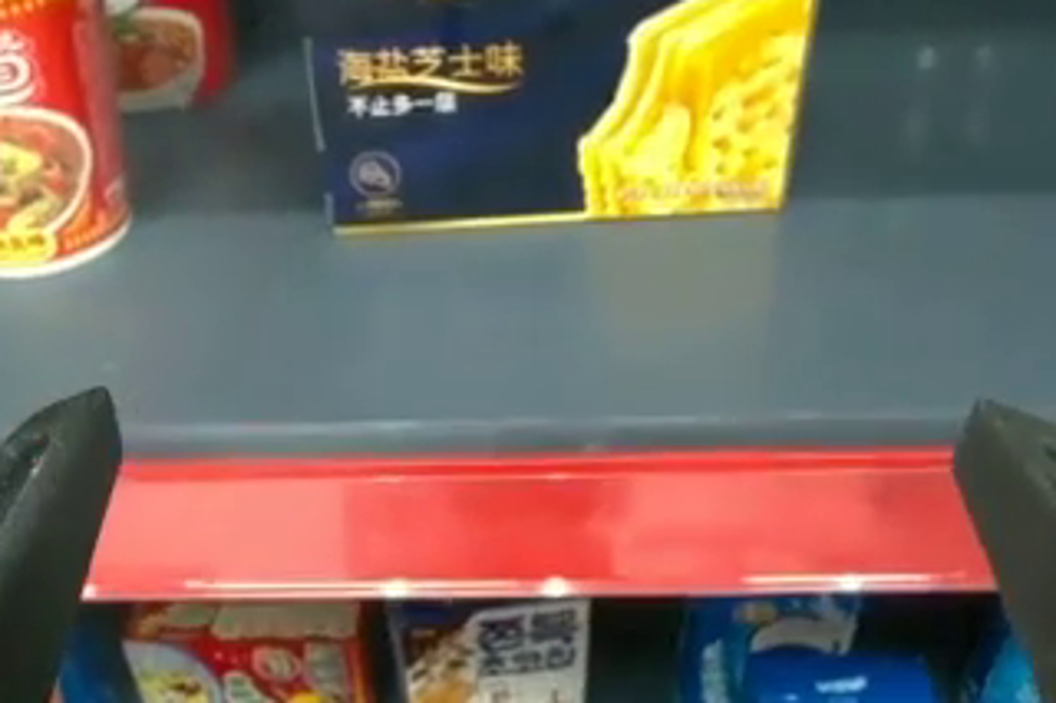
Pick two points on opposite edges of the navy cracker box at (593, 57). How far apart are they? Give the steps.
Real size ≈ 14.8 cm
Edges: (308, 57), (806, 57)
Apparent size = 806 - 308 = 498 px
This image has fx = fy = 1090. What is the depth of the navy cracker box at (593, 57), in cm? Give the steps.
Depth = focal length · real size / apparent size = 1090 · 14.8 / 498 = 32.4 cm
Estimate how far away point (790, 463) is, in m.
0.28
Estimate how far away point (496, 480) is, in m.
0.28
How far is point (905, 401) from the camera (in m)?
0.29
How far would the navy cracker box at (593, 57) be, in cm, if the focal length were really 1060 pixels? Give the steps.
Depth = focal length · real size / apparent size = 1060 · 14.8 / 498 = 31.5 cm
